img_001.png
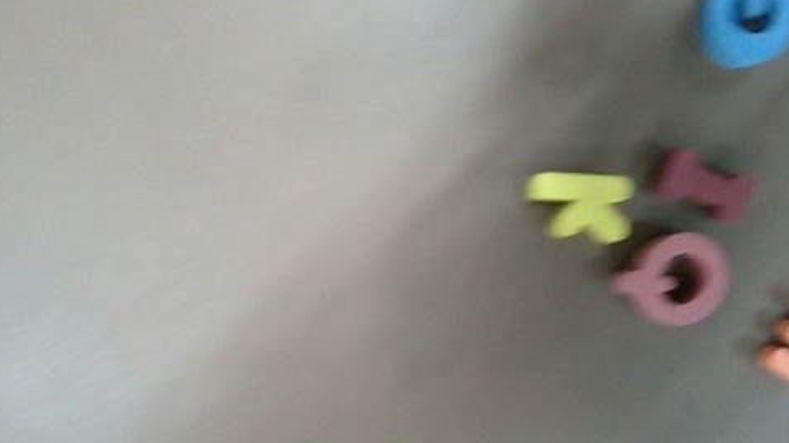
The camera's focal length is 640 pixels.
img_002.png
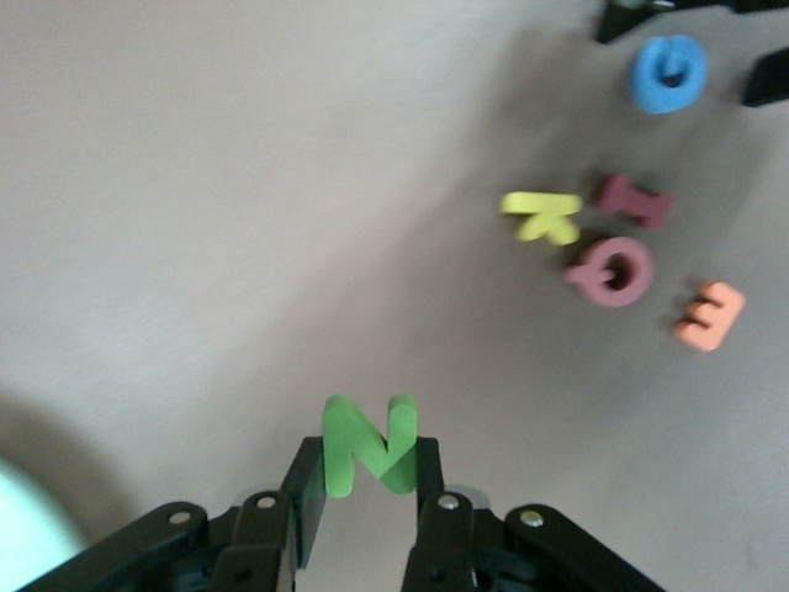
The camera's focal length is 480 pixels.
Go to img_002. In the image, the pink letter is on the right.
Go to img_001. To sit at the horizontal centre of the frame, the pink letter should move left.
